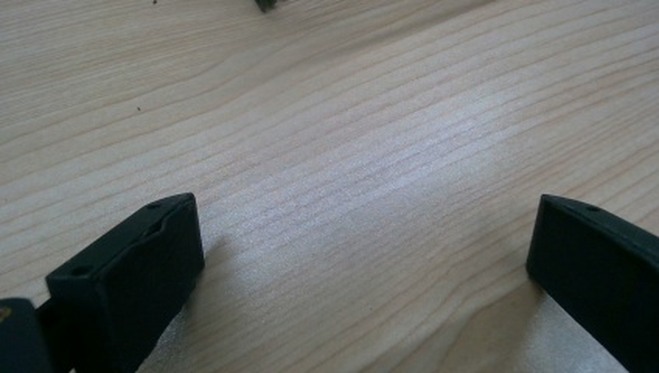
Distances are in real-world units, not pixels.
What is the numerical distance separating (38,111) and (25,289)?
0.066 metres

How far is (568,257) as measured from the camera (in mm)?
76

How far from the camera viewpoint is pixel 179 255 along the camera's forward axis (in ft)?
0.247

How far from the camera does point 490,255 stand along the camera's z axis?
0.326 feet

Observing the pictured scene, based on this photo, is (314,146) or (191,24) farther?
(191,24)

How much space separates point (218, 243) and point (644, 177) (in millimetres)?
139

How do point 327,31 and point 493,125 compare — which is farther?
point 327,31

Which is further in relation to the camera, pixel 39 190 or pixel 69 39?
pixel 69 39

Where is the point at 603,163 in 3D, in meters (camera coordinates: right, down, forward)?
(0.093, -0.008, 0.113)

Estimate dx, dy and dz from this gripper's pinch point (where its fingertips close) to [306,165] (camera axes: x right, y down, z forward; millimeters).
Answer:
(-17, -9, 1)

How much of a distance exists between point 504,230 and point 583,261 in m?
0.031

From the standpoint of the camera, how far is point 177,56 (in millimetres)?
134

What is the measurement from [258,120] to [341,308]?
0.070m

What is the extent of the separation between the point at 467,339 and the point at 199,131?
4.18 inches

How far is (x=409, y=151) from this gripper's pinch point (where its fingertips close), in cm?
2.3

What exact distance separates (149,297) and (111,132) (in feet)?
0.258

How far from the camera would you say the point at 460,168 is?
4.42 inches

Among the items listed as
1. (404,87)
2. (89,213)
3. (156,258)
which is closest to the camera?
(156,258)

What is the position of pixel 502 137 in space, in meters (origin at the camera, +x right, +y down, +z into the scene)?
(0.061, -0.017, 0.118)

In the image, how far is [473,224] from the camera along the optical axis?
0.104 meters

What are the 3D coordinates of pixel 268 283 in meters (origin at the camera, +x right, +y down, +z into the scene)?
(-0.018, 0.028, 0.096)

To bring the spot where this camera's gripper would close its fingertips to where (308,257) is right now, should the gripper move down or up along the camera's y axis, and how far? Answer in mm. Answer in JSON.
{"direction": "down", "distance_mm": 19}

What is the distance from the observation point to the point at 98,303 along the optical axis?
0.177 feet

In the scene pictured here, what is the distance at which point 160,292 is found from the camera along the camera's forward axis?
0.069 meters

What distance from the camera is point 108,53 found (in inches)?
5.32

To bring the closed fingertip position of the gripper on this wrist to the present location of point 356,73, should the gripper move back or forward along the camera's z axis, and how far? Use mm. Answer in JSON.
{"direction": "forward", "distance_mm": 19}

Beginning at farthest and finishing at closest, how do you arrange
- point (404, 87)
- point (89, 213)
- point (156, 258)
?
point (404, 87), point (89, 213), point (156, 258)
